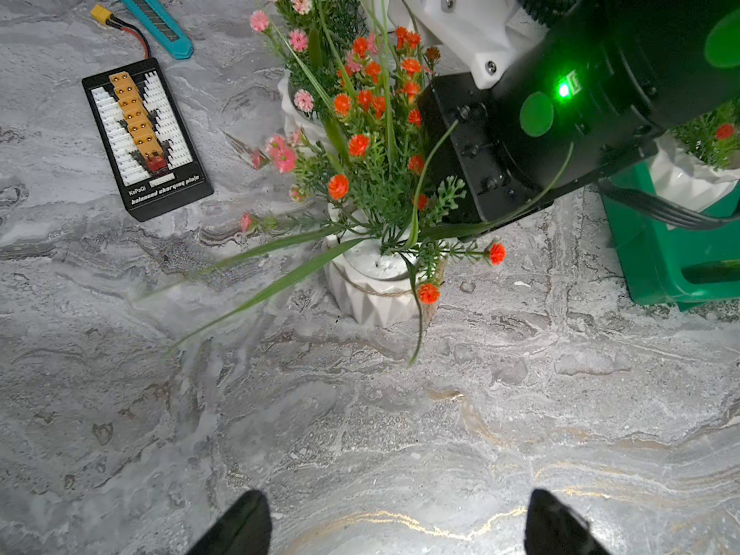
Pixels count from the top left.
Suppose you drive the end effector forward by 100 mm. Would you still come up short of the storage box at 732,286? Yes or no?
yes
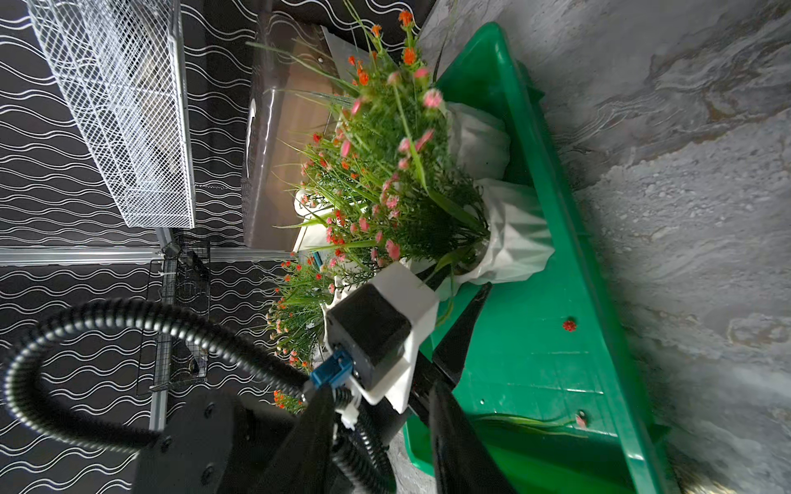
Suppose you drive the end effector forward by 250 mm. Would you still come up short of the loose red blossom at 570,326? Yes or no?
no
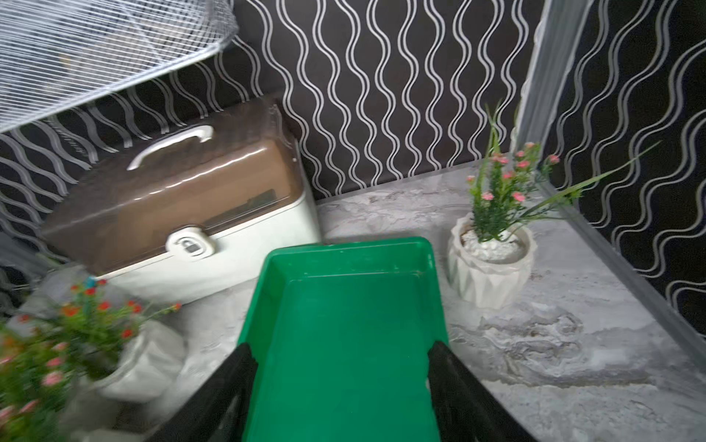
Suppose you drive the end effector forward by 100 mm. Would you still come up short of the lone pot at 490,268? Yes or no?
yes
